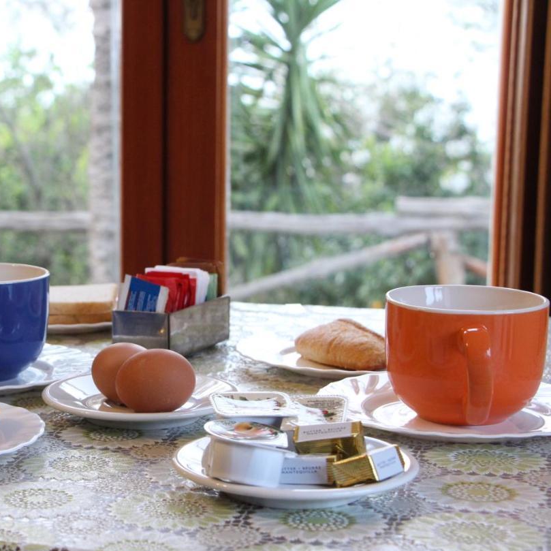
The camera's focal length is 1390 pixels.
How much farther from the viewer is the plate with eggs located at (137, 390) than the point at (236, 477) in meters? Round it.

0.15 m

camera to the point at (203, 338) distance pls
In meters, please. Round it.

1.21 m

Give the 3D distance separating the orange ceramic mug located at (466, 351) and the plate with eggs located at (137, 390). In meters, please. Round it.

0.22 m

